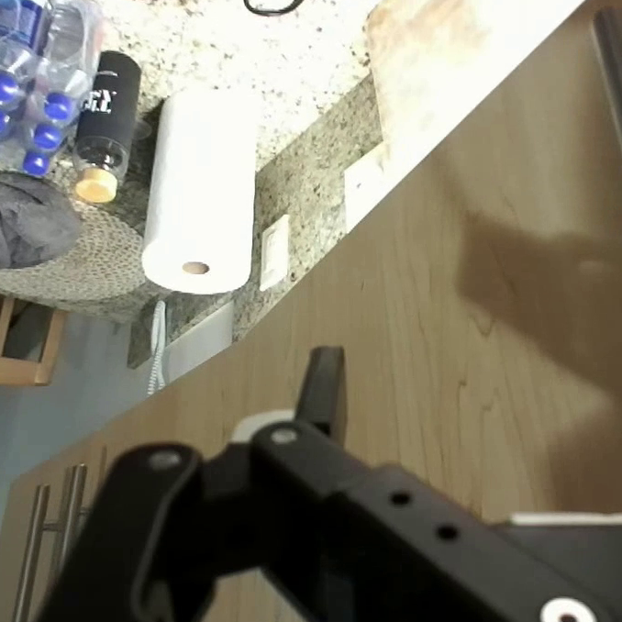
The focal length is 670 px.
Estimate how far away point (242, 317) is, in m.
1.16
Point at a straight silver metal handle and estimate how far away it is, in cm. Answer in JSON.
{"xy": [40, 499], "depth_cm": 66.6}
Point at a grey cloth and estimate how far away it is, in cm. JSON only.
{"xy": [0, 216], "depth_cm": 104.4}
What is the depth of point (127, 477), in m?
0.10
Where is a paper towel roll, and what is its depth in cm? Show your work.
Position in the image: (195, 256)
Opposite edges: (192, 293), (217, 90)
Apparent size = √((217 - 192)² + (293 - 90)²) = 205 px
Real size ≈ 32.7 cm
Depth = focal length × real size / apparent size = 670 × 32.7 / 205 = 106.9 cm
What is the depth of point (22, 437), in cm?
201.7
